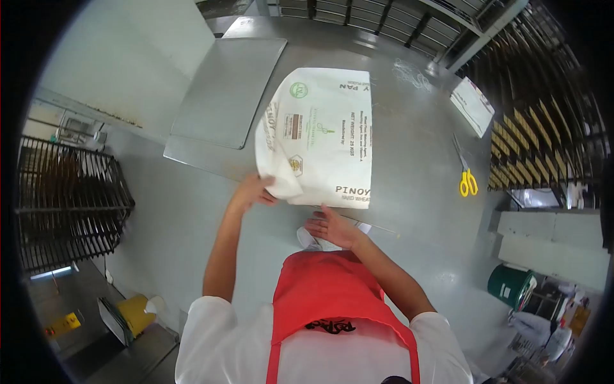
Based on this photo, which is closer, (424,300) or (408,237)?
(424,300)

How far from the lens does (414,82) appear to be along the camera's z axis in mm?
542

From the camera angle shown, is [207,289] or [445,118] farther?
[445,118]

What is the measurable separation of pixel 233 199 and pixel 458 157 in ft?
2.34

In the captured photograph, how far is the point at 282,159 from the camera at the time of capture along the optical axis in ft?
1.65

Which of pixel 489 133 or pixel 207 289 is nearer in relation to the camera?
pixel 207 289

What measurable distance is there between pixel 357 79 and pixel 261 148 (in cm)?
38.2

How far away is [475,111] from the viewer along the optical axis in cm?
54.0

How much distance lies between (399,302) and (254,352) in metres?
0.35

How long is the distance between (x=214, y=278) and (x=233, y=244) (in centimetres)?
9.1

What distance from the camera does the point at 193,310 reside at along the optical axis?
0.28 m

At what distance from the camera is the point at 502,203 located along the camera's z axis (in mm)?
1292

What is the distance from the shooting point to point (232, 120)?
1.761ft

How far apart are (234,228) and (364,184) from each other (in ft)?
1.20

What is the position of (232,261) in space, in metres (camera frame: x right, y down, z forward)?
(-0.193, 0.133, 0.407)

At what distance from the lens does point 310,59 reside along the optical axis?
21.57 inches

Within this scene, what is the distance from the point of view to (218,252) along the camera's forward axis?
1.244 ft

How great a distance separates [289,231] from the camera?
139.6 cm

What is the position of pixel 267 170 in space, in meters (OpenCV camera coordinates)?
(-0.127, -0.085, 0.487)

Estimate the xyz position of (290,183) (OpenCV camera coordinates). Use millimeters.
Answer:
(-66, -51, 485)

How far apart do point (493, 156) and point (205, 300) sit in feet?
5.57
